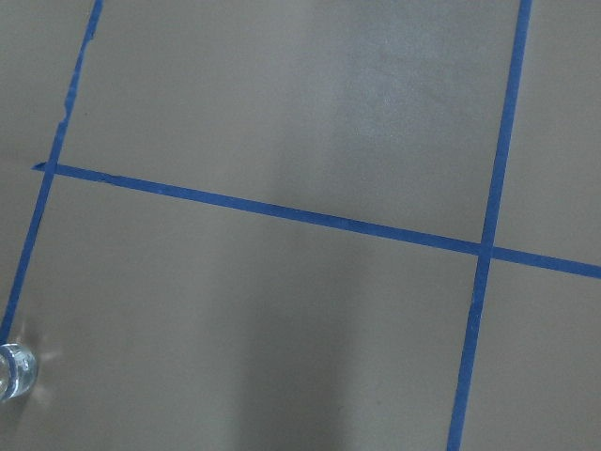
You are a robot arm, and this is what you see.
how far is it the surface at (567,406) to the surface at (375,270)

183 mm.

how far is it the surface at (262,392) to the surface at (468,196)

240 mm.

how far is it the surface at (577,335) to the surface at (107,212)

416 mm.

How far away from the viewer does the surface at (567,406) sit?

340 mm.

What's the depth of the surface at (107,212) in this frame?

401 mm.

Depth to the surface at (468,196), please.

369 mm.

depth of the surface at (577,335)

346 mm.

